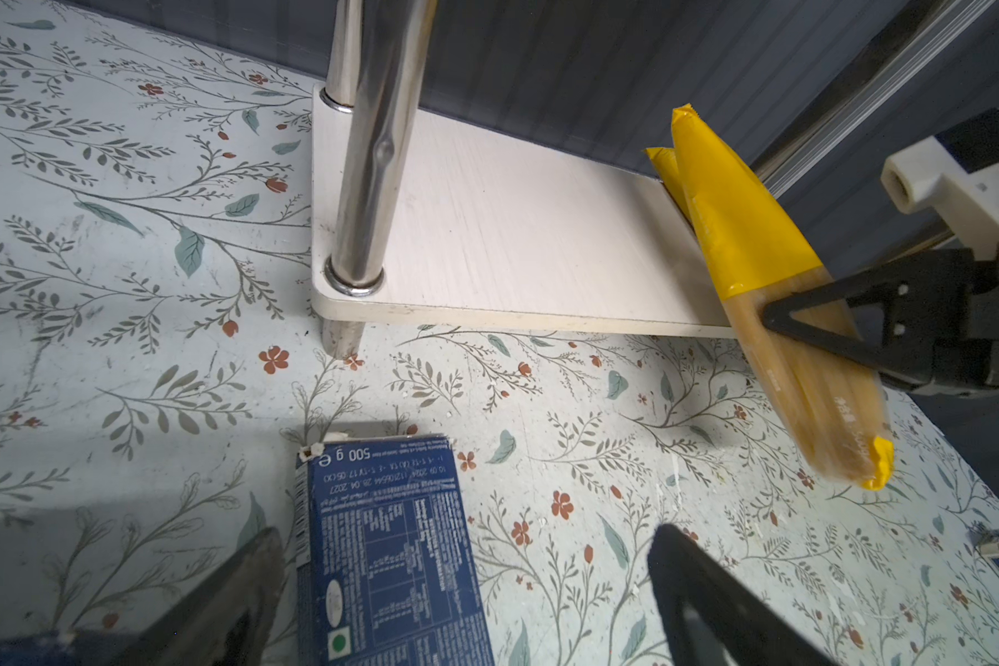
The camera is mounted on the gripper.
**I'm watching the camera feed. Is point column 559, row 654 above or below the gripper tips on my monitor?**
In the image, point column 559, row 654 is below the gripper tips.

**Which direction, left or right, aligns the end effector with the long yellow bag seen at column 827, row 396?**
Easy: right.

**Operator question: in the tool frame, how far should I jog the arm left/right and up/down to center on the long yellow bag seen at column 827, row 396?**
Go 22.1 cm right and 4.7 cm down.

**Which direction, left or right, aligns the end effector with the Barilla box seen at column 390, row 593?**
Easy: left.

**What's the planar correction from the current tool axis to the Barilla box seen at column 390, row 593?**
The gripper should go 3.1 cm left and 7.0 cm down.

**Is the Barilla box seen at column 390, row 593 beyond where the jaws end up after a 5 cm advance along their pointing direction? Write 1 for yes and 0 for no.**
0

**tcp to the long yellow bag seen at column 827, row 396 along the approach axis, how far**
12.4 cm forward.

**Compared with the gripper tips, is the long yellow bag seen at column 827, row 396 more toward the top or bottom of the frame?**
The long yellow bag seen at column 827, row 396 is closer to the top edge than the gripper tips.

